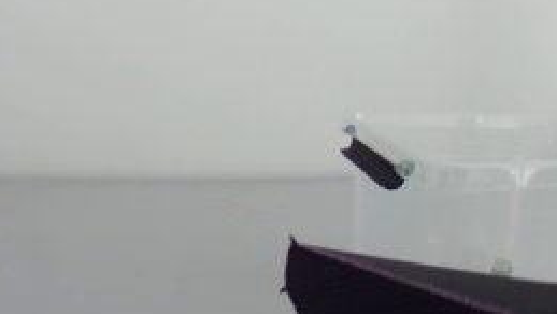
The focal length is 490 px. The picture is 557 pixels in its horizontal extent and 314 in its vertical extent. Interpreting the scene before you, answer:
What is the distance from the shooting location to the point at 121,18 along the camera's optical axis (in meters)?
0.714

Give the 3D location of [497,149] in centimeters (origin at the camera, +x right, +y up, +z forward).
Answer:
(23.8, 0.5, 48.6)

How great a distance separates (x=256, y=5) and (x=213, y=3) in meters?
0.070

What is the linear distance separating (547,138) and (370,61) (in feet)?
1.299

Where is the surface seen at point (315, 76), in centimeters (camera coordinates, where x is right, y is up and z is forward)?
(6.4, 13.3, 81.5)

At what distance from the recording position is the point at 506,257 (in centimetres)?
32.2

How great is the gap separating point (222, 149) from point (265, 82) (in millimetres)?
131

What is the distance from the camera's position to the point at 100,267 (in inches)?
19.17

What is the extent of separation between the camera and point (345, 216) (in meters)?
0.688

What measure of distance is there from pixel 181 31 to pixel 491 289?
731 mm

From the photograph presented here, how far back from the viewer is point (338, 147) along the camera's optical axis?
2.811ft

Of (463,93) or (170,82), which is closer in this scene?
(170,82)

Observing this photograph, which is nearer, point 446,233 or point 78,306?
point 446,233

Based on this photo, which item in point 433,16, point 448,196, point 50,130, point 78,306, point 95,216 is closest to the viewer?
point 448,196

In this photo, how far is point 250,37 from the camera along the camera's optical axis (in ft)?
2.533

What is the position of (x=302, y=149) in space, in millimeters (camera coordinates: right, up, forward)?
(41, 13, 841)

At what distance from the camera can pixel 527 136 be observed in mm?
492

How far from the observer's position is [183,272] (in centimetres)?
49.8

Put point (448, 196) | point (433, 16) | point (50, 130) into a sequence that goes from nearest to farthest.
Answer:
point (448, 196) → point (50, 130) → point (433, 16)

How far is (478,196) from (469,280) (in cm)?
23.6

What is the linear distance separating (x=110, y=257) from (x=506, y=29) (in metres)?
0.839

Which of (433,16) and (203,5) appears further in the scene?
(433,16)

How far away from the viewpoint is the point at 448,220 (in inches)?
11.89
